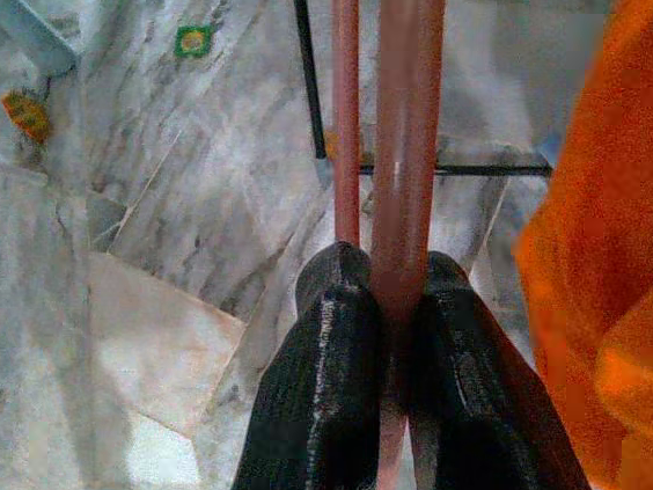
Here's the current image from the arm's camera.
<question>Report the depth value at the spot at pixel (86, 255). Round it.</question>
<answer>approximately 33 in</answer>
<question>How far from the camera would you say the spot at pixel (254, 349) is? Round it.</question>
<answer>approximately 30 in</answer>
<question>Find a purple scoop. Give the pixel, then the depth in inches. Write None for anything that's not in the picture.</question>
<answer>None</answer>
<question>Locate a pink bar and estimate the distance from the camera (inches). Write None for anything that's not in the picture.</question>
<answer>(408, 185), 3 in</answer>
